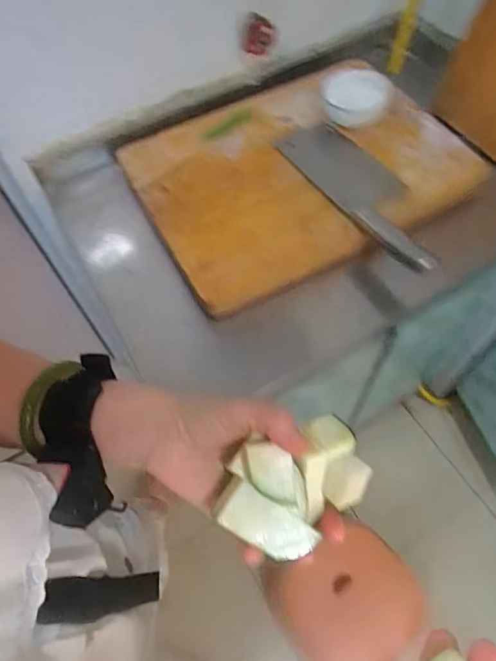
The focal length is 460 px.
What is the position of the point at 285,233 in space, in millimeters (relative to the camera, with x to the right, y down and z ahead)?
(48, -125, 596)

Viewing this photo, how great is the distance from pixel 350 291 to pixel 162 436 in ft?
1.206

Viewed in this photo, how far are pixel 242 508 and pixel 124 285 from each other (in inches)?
17.98

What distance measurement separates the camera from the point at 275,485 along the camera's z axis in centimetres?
25.8

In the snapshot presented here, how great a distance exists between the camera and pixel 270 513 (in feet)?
0.873

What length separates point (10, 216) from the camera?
2271 millimetres

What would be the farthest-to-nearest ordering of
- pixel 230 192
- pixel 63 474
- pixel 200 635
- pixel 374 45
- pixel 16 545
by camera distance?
1. pixel 200 635
2. pixel 374 45
3. pixel 230 192
4. pixel 63 474
5. pixel 16 545

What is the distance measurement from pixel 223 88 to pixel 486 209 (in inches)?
18.38

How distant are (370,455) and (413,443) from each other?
138 mm

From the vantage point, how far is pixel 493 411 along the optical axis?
1126mm

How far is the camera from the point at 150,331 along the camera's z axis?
63.2 centimetres

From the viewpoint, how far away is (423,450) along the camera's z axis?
4.535 ft

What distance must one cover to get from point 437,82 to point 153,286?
62.6 cm

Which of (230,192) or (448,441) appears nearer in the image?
(230,192)

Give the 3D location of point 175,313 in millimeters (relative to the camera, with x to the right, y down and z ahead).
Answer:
(-96, -23, 620)

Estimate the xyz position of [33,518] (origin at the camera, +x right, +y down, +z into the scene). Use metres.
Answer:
(-0.117, 0.102, 0.253)

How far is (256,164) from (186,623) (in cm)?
109.5

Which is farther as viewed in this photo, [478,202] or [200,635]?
[200,635]

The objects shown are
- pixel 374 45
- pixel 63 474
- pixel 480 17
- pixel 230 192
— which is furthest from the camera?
pixel 374 45

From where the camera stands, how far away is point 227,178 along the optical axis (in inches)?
25.63

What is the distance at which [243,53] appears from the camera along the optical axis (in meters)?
0.744

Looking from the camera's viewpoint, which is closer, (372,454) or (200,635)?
(200,635)

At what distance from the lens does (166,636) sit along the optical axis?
1147 millimetres
